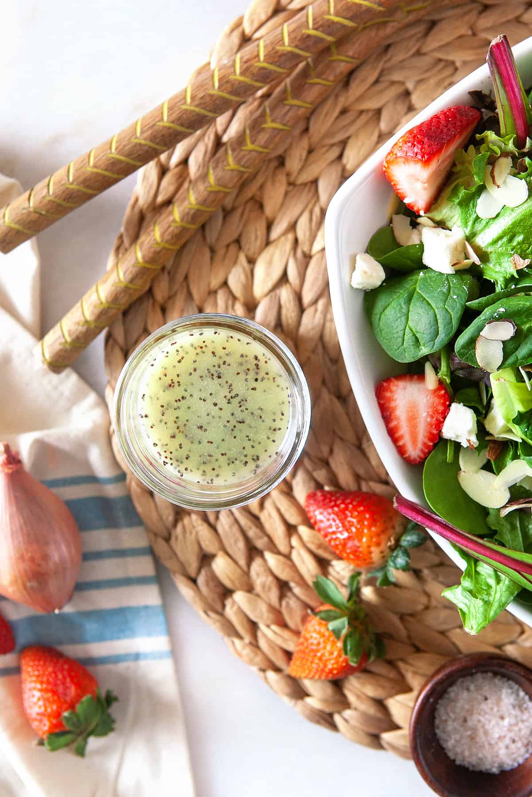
The vector from the dark leafy green at (416, 312) to the whole strawberry at (364, 530) has a length of 9.4 cm.
The range from the camera to the sliced almond at (483, 488) is 41.4 cm.
From where the picture was taken, the dark leafy green at (416, 312) is about 40.1 cm away.
Looking through the camera, the strawberry half at (428, 155) is about 38.8 cm away.
The range from the camera to the red strawberry at (63, 699) is 48.1 cm.
The range from the camera to the whole strawberry at (364, 530) is 44.6 cm.
In the real scene, the glass jar at (139, 426) and the red strawberry at (63, 699) are separated by 12.4 cm, point to point.
The glass jar at (139, 426) appears at a camera distance of 45.0 cm.
